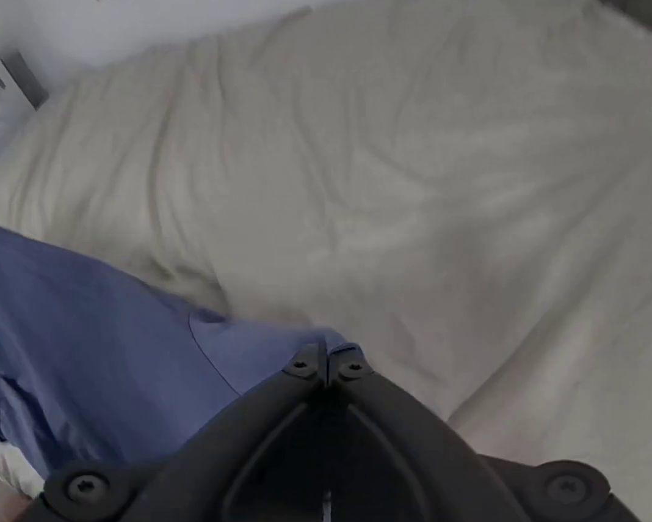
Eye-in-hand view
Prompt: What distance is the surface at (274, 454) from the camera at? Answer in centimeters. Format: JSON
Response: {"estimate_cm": 7.0}

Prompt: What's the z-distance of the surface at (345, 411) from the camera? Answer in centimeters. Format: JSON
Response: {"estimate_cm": 8.9}

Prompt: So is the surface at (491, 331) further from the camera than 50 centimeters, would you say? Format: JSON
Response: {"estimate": false}

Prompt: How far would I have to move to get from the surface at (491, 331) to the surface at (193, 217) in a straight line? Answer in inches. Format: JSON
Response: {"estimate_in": 15.1}

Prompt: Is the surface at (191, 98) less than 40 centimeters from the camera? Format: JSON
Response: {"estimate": false}

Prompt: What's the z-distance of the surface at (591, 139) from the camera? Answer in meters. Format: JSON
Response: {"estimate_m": 0.339}

